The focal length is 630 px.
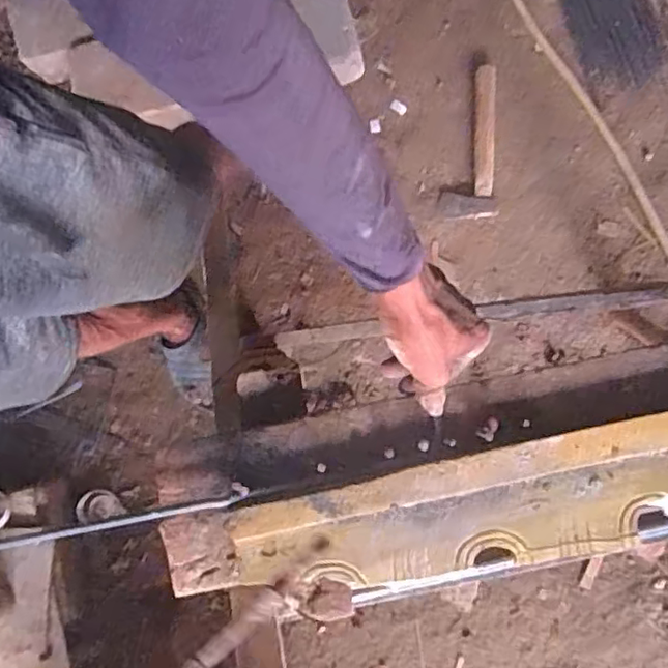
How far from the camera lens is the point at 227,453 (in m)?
0.528

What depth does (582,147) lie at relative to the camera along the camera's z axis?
139.8 centimetres

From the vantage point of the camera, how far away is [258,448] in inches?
20.57

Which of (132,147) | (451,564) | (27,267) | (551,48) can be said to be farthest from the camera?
(551,48)

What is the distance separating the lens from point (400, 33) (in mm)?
1542

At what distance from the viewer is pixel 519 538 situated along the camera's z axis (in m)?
0.480

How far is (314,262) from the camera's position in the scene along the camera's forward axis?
140.9 cm

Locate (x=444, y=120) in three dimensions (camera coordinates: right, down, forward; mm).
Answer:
(261, -501, 1449)

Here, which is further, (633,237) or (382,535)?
(633,237)

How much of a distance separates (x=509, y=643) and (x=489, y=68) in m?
1.204

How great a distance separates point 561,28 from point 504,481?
137.7cm

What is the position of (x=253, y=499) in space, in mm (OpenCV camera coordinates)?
(-61, 126, 495)

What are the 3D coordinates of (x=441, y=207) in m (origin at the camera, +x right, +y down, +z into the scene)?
(0.231, -0.270, 1.328)

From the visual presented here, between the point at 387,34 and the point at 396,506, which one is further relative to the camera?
the point at 387,34

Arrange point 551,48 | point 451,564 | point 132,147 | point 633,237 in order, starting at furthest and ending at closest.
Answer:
point 551,48, point 633,237, point 132,147, point 451,564

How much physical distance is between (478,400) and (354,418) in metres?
0.102

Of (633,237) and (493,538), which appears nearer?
(493,538)

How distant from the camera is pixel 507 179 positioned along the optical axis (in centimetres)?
144.2

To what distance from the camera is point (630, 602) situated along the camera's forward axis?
3.957ft

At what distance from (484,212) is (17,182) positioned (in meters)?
0.962

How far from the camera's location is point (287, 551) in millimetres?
490

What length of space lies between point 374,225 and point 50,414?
1206 mm

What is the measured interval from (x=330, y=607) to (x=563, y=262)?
1125mm
